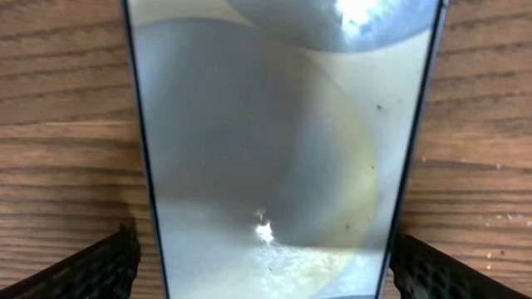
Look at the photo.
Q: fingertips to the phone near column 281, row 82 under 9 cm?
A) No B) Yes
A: B) Yes
